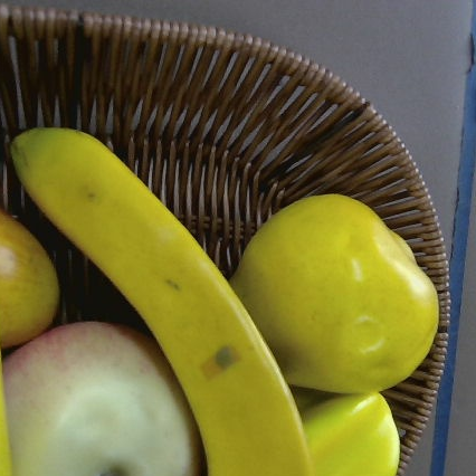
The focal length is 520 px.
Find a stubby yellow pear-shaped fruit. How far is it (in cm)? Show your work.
Position in the image: (336, 293)
Edge pixels: (286, 206), (391, 386)
Span in pixels = sqrt((391 - 286)^2 + (386 - 206)^2) = 208 px
Physical span: about 7.5 cm
Depth = focal length * physical span / span in pixels = 520 * 7.5 / 208 = 18.8 cm
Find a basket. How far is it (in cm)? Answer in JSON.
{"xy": [235, 127], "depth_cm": 20.9}
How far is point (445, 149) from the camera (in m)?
0.262
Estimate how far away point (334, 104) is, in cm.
19.5
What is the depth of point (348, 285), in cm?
17.2
